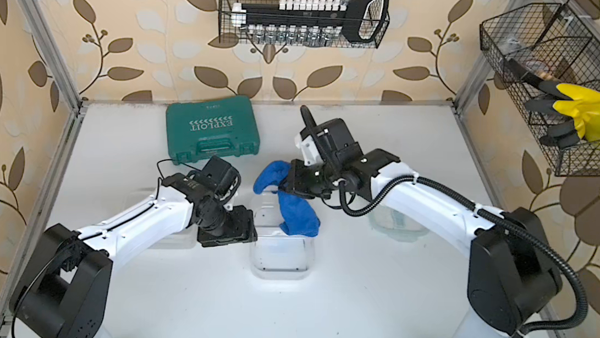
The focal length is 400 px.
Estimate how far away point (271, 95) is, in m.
1.254
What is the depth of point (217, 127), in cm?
110.2
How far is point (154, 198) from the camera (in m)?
0.588
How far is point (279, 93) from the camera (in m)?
1.251
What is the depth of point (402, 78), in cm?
119.8
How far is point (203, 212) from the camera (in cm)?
65.1
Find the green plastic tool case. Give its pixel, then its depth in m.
(218, 127), 1.102 m
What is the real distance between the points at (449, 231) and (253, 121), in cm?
66.7
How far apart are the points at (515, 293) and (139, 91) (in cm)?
104.5
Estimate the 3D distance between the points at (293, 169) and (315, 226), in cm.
18.2
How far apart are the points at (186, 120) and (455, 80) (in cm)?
79.9
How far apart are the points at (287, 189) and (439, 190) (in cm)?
29.5
